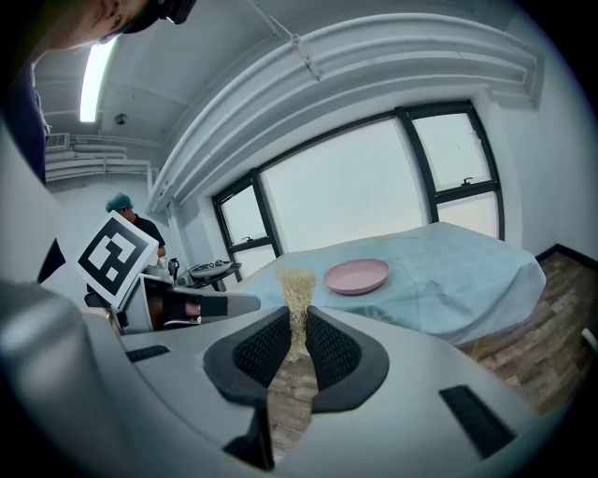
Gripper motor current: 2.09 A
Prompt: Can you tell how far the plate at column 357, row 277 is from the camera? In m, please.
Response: 0.526

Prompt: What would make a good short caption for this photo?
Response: A gripper holds a tan, rough-textured item in front of a cloth-covered table.

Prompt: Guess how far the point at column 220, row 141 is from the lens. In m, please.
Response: 1.134

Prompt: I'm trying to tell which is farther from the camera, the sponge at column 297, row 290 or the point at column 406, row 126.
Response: point at column 406, row 126

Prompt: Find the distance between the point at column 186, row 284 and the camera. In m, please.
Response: 1.174

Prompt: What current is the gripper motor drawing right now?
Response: 2.09 A

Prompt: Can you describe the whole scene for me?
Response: A gripper with black textured fingers is pinching a yellowish, rough-textured item in a pale room with dark-framed windows and pipes along the ceiling. Ahead is a table draped in a light blue cloth with a pink round dish on it. A person in dark clothes and a teal head covering is in the background on the left, and part of another person shows at the top left.

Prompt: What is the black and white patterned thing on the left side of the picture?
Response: A square printed marker

